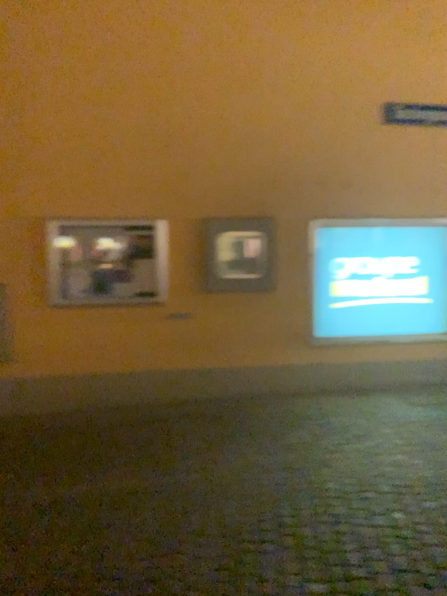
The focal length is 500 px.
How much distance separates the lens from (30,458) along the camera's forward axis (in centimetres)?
375

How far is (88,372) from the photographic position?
4785 mm

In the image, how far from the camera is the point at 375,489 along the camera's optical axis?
3.14m

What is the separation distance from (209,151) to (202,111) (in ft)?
1.20

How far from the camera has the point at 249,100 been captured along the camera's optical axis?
4.76 m

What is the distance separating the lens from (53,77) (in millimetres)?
4477

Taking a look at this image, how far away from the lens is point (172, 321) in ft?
15.9

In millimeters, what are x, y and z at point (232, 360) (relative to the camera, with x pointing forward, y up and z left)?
(4996, -689, -102)

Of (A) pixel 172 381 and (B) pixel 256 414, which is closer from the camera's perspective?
(B) pixel 256 414

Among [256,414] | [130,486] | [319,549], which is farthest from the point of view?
[256,414]

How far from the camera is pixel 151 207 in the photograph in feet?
15.5

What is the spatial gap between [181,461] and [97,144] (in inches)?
113

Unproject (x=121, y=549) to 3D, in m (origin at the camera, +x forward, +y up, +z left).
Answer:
(2.59, -1.32, 0.52)

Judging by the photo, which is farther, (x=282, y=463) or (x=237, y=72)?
(x=237, y=72)

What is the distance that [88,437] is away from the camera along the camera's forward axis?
4.09 metres

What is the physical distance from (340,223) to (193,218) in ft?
4.77

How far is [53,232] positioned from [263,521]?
10.2 ft

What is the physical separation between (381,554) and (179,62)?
4.19m

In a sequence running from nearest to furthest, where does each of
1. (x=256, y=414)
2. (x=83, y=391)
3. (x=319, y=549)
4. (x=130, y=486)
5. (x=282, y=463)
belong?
(x=319, y=549) < (x=130, y=486) < (x=282, y=463) < (x=256, y=414) < (x=83, y=391)

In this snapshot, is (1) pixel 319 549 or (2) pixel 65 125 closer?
(1) pixel 319 549

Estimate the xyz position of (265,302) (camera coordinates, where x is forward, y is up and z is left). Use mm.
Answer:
(4973, -111, -423)

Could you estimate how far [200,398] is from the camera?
4.88 m

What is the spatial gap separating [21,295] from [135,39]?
2.55 metres
